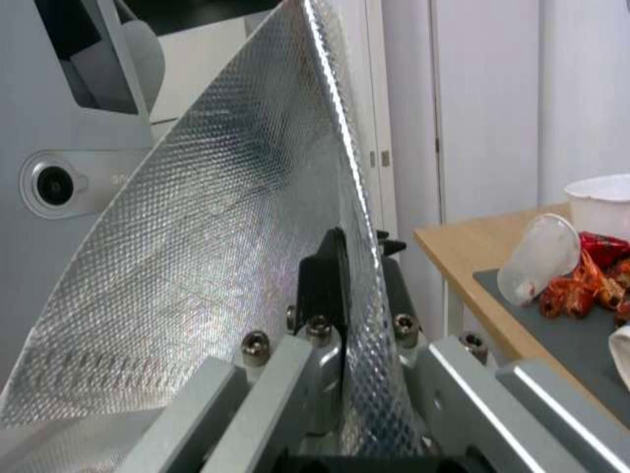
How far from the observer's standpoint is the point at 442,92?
1206 millimetres

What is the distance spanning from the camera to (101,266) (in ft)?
0.511

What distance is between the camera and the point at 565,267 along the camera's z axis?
497 mm

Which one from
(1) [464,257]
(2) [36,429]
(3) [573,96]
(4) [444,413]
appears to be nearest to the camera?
(4) [444,413]

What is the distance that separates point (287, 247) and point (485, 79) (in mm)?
1298

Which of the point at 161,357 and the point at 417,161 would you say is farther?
the point at 417,161

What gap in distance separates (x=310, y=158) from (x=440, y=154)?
121.2 cm

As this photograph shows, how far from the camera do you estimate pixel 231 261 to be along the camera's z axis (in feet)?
0.583

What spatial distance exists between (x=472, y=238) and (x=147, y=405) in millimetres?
801

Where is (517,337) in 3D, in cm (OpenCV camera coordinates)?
(27.7, 10.2, 43.9)

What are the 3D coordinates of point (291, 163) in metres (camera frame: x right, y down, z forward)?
(-0.014, -0.030, 0.170)

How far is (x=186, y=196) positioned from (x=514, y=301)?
52.1 centimetres

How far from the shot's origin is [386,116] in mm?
1131

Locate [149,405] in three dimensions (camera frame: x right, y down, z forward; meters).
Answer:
(-0.086, 0.064, 0.162)

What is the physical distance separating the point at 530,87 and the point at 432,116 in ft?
1.270

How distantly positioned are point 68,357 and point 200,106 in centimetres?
11.1

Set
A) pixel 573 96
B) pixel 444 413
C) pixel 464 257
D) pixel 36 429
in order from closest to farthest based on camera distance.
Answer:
1. pixel 444 413
2. pixel 36 429
3. pixel 464 257
4. pixel 573 96

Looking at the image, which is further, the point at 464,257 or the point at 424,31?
the point at 424,31

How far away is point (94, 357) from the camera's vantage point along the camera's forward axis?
6.17 inches

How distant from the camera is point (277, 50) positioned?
0.151 meters

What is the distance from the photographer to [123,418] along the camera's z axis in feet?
0.514

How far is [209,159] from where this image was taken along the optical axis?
0.536 ft
